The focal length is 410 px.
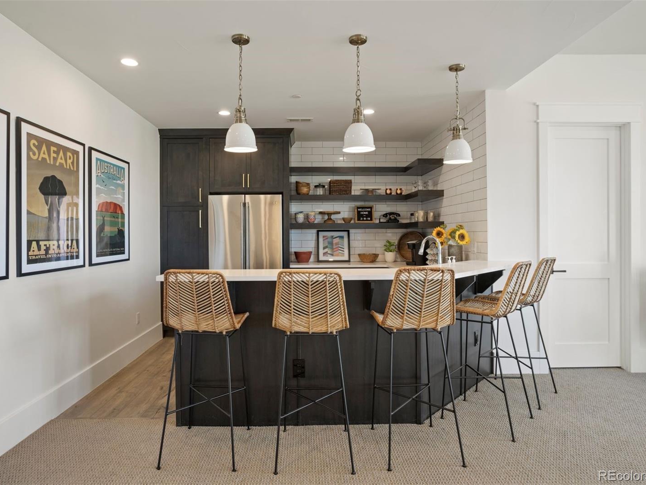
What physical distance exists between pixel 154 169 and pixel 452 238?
3.38 m

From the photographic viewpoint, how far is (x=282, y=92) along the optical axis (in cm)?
362

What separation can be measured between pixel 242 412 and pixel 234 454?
430 millimetres

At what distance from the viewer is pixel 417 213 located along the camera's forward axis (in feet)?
16.8

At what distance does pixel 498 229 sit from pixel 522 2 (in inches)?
74.4

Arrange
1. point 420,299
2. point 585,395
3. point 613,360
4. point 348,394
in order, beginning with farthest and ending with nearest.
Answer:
1. point 613,360
2. point 585,395
3. point 348,394
4. point 420,299

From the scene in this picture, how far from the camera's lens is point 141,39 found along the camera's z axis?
261 centimetres

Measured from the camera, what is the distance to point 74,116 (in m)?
3.04

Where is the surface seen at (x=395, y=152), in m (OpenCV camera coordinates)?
(0.99, -1.23, 5.64)

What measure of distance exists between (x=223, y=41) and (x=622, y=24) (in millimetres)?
2991

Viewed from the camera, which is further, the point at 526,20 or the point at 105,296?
the point at 105,296

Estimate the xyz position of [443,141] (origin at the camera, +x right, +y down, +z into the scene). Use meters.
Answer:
(1.38, -1.16, 4.77)

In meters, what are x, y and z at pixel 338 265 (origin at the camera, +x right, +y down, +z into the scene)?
(0.19, 0.29, 5.23)

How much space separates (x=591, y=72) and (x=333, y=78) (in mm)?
2396

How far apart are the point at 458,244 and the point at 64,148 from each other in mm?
3426

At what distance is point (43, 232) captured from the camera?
266cm

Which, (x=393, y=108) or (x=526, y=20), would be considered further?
(x=393, y=108)

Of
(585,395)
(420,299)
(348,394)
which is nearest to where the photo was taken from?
(420,299)

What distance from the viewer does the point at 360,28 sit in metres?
2.54

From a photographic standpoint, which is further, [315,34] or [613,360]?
[613,360]

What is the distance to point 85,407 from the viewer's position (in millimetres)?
2930

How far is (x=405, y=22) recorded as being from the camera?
249 cm

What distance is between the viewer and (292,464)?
7.26 feet
